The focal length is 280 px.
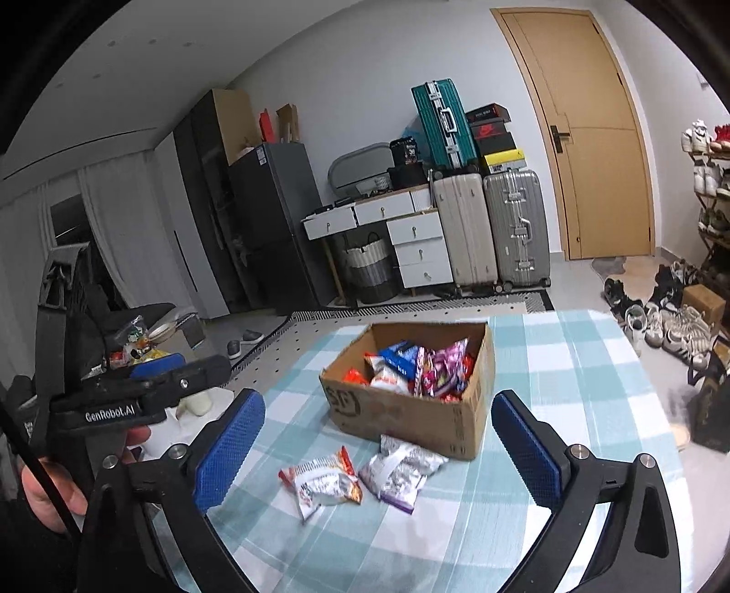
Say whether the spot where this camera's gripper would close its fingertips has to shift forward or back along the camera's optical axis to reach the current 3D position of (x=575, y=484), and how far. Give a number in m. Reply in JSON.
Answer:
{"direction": "back", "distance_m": 0.079}

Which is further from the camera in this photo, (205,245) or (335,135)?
(205,245)

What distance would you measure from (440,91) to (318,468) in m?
2.122

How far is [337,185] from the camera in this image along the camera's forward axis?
7.703 ft

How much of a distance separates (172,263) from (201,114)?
1.999m

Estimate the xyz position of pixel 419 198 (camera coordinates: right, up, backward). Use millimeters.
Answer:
(288, 819, -1835)

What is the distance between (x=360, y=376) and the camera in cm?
45.1

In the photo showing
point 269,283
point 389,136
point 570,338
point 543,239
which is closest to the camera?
point 570,338

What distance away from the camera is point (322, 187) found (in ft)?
8.126

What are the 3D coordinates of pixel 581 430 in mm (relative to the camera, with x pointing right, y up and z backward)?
(284, -162, -289)

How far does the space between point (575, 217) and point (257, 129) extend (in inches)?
127.16

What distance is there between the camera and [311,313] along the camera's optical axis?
8.179ft

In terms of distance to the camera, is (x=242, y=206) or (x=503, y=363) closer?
(x=503, y=363)

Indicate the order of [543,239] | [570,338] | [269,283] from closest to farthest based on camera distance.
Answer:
[570,338]
[543,239]
[269,283]

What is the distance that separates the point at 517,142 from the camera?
5.710 ft

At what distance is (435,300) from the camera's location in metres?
2.050

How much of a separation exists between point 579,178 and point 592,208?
0.926 feet

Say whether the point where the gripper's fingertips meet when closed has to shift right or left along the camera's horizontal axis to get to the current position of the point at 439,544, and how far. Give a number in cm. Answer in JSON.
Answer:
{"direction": "right", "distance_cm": 6.7}

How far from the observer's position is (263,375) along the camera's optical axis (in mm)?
1735

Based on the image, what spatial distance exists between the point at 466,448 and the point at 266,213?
2.480 metres

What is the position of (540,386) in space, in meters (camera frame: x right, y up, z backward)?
(0.270, -0.118, -0.397)

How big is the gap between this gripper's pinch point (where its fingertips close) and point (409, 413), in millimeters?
218

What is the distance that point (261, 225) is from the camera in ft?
7.679

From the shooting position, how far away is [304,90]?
6.621ft

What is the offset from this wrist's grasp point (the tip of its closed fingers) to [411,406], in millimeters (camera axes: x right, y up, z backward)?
(38, -72, -189)

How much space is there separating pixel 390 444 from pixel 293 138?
2.822 meters

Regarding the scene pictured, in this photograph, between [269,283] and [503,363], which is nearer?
[503,363]
